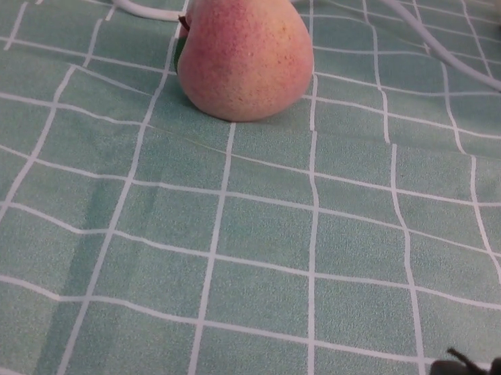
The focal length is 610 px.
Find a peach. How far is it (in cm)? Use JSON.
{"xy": [245, 46], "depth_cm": 30.3}
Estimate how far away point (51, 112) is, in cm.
31.0
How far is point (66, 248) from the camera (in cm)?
25.1
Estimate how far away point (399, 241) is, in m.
0.301
